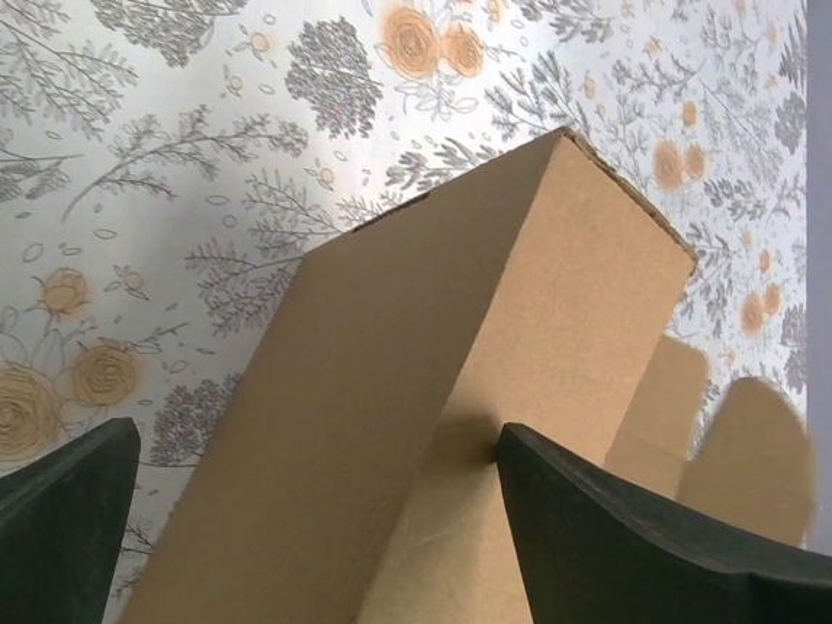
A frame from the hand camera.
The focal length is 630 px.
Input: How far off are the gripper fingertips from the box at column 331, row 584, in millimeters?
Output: approx 38 mm
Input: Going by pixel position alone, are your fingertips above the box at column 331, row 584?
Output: yes
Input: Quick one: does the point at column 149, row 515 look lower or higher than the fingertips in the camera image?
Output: lower
